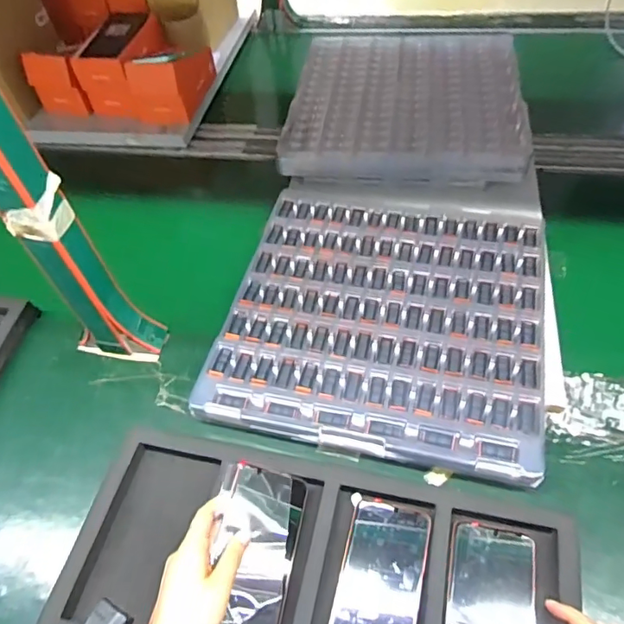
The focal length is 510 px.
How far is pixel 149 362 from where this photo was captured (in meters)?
0.683

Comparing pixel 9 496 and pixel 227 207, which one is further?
pixel 227 207

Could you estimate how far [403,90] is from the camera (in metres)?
0.910

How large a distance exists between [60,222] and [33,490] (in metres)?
0.312

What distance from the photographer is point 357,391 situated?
585 mm

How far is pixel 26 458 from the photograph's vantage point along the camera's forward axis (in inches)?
24.10

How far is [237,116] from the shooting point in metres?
1.455

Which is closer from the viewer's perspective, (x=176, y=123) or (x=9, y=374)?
(x=9, y=374)

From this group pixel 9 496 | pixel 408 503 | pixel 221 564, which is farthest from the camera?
pixel 9 496

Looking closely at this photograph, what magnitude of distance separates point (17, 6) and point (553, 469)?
3.957ft

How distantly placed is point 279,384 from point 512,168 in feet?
1.631

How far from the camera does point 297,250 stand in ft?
2.414

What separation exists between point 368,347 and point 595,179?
1.198 m

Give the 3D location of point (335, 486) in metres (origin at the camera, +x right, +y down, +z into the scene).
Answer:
(0.025, 0.185, 0.527)

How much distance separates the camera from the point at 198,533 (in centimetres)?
45.8

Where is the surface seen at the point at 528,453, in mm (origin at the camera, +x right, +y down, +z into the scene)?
(228, 149, 522)

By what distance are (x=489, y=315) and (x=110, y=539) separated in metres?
0.513

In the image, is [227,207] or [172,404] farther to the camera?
[227,207]

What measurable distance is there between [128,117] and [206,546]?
88.5 centimetres

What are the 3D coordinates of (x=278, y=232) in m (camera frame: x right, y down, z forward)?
(-0.049, -0.117, 0.760)

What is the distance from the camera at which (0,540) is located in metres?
0.560

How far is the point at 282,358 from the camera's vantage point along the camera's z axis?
2.040 ft

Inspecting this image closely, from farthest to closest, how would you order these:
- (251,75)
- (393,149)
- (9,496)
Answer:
(251,75)
(393,149)
(9,496)
